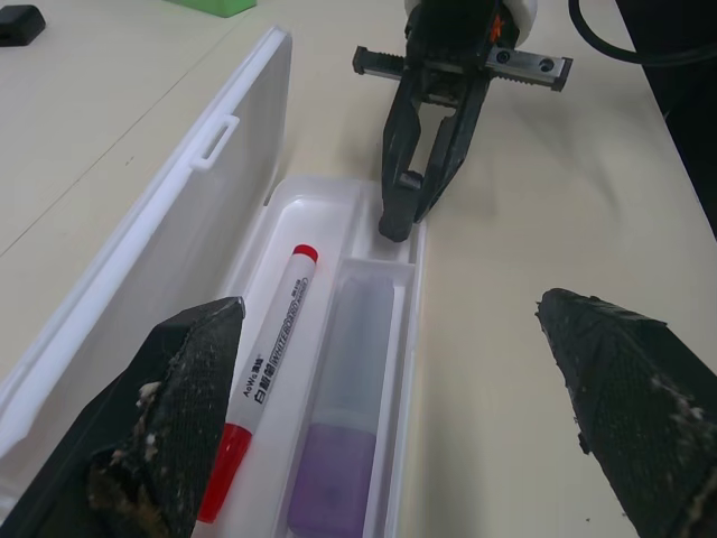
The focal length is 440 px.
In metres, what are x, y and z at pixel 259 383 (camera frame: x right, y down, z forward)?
(-0.042, 0.048, 0.190)

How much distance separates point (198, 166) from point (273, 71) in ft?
0.261

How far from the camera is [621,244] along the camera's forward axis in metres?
0.248

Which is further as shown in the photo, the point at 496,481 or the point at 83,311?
the point at 496,481

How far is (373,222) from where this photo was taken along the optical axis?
256 mm

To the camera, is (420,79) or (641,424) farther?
(420,79)

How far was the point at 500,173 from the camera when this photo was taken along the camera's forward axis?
0.950ft

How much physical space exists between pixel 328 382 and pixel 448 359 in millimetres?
56

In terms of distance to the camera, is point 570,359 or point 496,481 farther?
point 496,481

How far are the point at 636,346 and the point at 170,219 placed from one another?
0.116m

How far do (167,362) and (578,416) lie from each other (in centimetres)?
7.6

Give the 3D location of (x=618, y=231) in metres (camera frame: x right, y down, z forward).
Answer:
(0.151, -0.023, 0.255)

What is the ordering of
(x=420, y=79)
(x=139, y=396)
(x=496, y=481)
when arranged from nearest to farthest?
(x=139, y=396), (x=496, y=481), (x=420, y=79)

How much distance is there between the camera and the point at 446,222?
0.854ft

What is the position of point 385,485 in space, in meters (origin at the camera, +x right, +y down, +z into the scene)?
(0.011, 0.082, 0.169)

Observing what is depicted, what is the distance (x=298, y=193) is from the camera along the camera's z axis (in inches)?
10.66

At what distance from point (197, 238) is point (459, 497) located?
13.7 centimetres

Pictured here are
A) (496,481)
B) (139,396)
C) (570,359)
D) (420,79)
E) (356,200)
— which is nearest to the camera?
(139,396)

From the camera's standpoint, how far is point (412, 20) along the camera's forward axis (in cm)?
21.3

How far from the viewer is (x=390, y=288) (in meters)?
0.224

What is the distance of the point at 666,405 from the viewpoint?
0.063 m

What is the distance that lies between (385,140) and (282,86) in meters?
0.055

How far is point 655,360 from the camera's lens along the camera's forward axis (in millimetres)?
67
